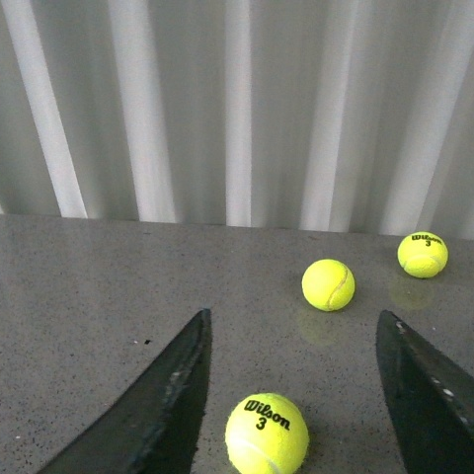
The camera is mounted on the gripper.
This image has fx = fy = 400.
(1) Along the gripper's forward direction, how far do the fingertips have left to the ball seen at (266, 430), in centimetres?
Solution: 11.3 centimeters
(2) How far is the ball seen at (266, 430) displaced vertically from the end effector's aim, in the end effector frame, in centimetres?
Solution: down by 20.8 centimeters
